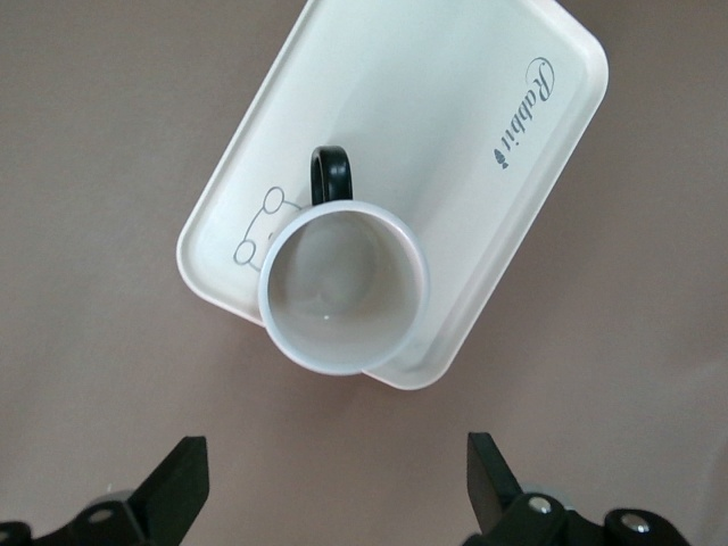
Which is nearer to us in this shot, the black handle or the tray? the black handle
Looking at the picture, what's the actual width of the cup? approx. 9.4 centimeters
